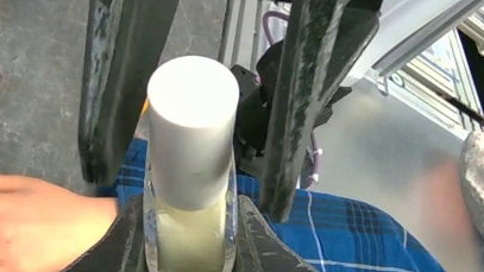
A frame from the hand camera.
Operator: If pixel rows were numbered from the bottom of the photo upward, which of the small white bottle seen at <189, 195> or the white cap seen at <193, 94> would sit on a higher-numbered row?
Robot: the white cap
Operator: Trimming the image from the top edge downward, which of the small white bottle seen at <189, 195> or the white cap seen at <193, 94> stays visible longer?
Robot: the small white bottle
